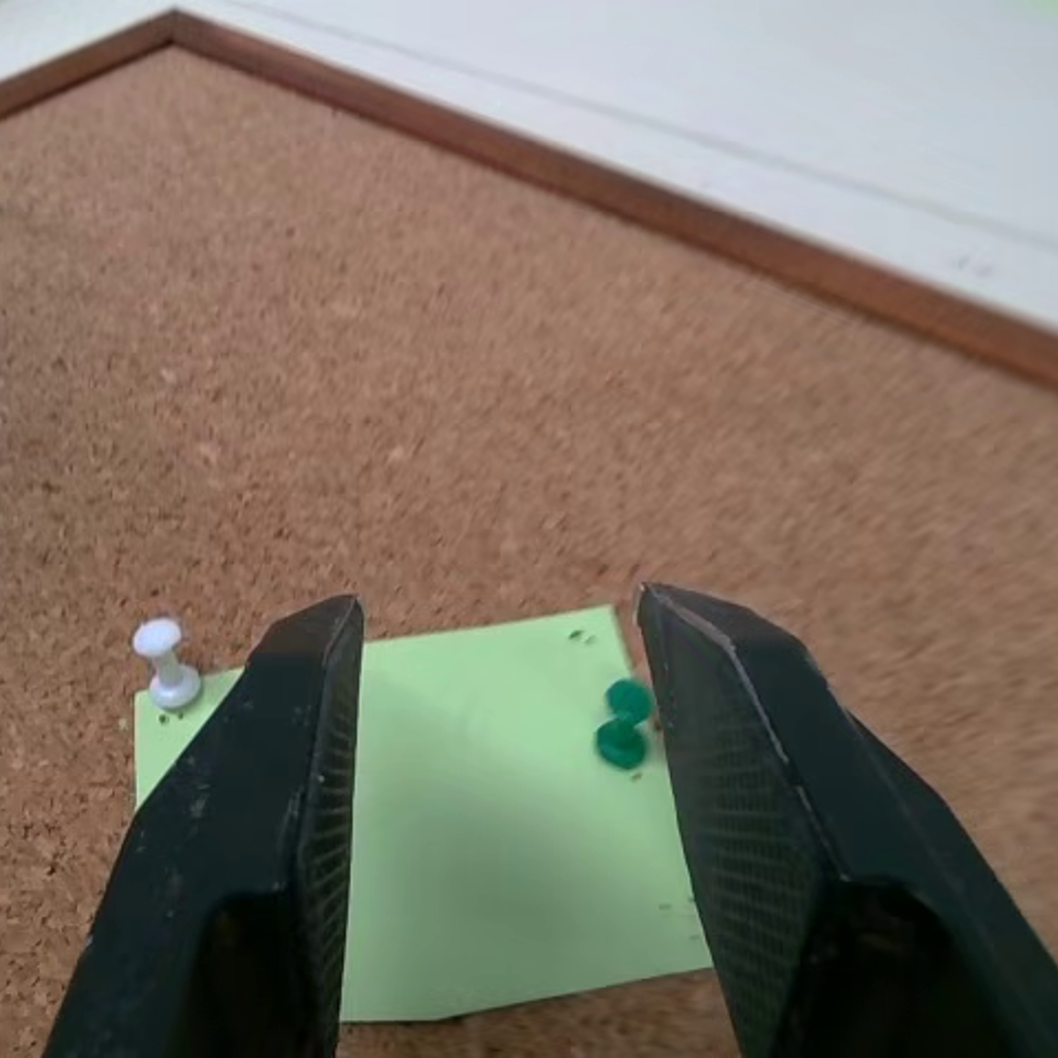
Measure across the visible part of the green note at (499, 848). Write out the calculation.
Actual span ≈ 5.4 cm
Endpoints: (457, 632), (528, 998)
Span in the image = √((528 − 457)² + (998 − 632)²) = 373 px
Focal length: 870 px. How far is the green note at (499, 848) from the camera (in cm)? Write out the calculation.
Depth = focal length × actual span / span in the image = 870 × 5.4 / 373 = 12.6 cm
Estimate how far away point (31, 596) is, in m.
0.147
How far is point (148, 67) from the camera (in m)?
0.278
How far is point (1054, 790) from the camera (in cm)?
12.4
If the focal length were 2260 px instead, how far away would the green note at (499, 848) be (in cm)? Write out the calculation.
Depth = focal length × actual span / span in the image = 2260 × 5.4 / 373 = 32.7 cm
